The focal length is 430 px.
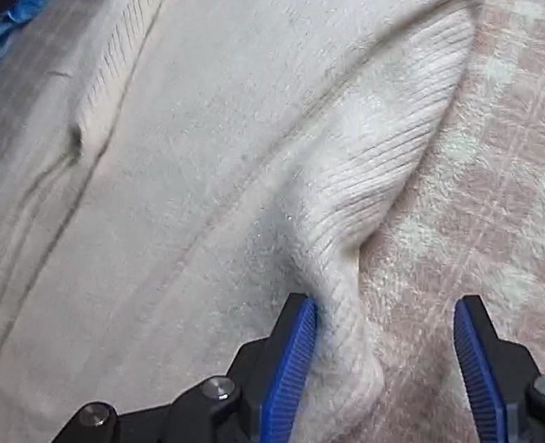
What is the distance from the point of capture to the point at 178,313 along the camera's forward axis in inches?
6.97

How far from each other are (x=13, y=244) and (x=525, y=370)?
27.2 cm

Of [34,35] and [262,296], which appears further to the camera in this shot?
[34,35]

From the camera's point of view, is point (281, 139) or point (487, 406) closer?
point (487, 406)

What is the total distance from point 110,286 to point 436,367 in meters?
0.150

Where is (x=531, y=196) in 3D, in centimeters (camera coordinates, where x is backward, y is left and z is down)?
(-12.8, -8.7, -0.8)

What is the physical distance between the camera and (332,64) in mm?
183

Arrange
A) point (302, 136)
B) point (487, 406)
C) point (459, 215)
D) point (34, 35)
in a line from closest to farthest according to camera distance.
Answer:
point (487, 406), point (459, 215), point (302, 136), point (34, 35)

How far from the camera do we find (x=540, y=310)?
116 millimetres

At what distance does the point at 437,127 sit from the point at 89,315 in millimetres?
182

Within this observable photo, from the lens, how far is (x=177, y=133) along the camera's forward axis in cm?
20.9

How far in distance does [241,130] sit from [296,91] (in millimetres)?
30

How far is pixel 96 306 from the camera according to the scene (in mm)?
201

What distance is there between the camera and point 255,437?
6.9 cm

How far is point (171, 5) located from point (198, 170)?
0.138 meters

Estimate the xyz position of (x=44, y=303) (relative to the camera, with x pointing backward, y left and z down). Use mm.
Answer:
(-221, 134, 47)

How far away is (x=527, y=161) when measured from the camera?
5.21 inches

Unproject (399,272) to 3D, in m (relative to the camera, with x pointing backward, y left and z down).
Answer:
(-0.142, -0.043, 0.018)

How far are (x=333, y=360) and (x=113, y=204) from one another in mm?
143

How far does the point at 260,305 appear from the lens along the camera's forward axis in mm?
160

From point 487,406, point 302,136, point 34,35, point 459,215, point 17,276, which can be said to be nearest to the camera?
point 487,406

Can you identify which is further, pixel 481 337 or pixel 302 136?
pixel 302 136

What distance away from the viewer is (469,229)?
13.5 centimetres
